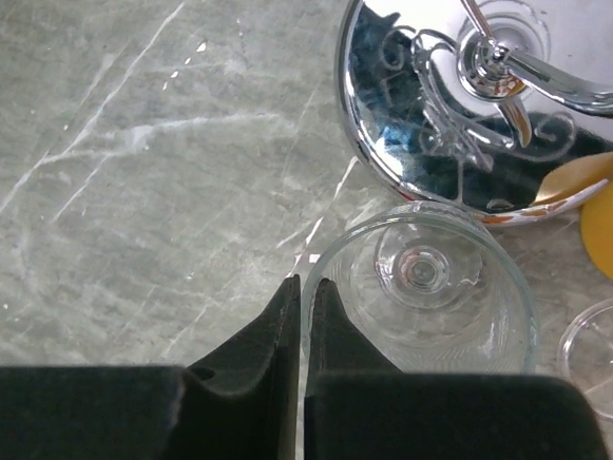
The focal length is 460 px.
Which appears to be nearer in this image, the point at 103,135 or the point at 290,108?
the point at 290,108

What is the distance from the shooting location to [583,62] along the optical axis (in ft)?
0.659

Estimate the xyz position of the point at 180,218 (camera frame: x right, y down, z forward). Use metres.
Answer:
(-0.072, -0.006, 0.265)

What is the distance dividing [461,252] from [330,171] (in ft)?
0.258

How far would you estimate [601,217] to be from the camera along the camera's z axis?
21.5 centimetres

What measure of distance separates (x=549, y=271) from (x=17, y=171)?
30.9 centimetres

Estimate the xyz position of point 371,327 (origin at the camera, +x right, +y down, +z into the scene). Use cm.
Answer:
(3.3, 5.0, 23.2)

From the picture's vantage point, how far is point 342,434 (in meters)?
0.030

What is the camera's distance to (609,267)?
0.218 metres

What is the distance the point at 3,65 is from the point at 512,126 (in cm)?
28.4

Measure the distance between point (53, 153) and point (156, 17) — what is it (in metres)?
0.101

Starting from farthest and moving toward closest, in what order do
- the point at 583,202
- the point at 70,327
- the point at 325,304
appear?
the point at 70,327, the point at 583,202, the point at 325,304

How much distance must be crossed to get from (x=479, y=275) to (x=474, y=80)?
0.302 ft

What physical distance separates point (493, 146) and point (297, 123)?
99mm

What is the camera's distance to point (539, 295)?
0.229 m

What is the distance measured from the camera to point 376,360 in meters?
0.082

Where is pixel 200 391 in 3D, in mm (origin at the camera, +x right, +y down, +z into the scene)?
(-9, 13, 38)

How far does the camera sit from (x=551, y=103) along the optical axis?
0.205 m

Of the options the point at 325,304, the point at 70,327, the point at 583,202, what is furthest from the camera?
the point at 70,327

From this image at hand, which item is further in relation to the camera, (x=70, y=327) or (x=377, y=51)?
(x=70, y=327)

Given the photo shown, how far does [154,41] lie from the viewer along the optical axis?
251mm

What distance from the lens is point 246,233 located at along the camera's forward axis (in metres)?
0.258

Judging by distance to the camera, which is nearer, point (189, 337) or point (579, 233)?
point (579, 233)
